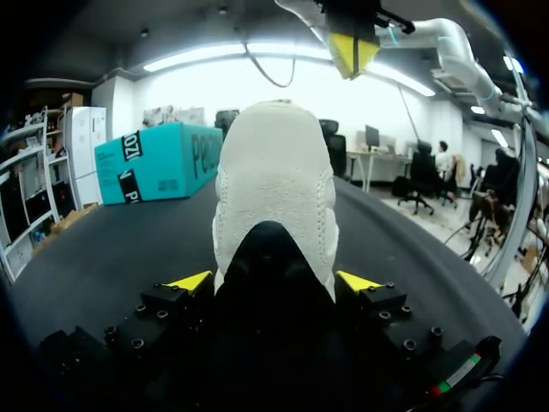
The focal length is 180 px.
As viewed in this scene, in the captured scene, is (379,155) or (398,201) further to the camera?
(379,155)

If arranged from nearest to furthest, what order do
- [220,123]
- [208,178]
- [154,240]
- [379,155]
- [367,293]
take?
[367,293] → [154,240] → [208,178] → [220,123] → [379,155]

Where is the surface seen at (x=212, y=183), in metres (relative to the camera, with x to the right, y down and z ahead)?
(-0.165, -0.072, 0.456)

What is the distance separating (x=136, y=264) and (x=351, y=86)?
12.196 ft

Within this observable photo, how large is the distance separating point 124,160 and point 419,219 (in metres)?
2.850

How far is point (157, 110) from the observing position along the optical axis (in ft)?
8.010

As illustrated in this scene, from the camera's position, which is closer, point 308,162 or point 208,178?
point 308,162

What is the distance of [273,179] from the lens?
0.082 meters

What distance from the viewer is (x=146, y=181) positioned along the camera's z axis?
1.033 ft

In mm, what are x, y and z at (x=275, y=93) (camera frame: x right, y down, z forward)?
(14, -1941, 2570)

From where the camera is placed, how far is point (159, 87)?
7.538 feet

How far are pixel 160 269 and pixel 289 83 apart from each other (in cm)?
317.5

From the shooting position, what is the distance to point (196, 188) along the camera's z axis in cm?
38.2

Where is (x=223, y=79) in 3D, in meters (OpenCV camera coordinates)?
(-0.874, -2.229, 2.398)

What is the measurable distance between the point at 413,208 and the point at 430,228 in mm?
736

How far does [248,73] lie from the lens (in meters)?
2.395

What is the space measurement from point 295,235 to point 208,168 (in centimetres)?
45.5

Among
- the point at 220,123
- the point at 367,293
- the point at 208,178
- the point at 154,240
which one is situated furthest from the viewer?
the point at 220,123

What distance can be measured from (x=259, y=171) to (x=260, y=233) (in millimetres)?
29

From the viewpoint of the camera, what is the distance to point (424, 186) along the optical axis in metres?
2.153

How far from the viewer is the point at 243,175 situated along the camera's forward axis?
0.272 feet

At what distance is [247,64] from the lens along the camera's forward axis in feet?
7.645

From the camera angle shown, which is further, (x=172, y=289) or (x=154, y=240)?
(x=154, y=240)
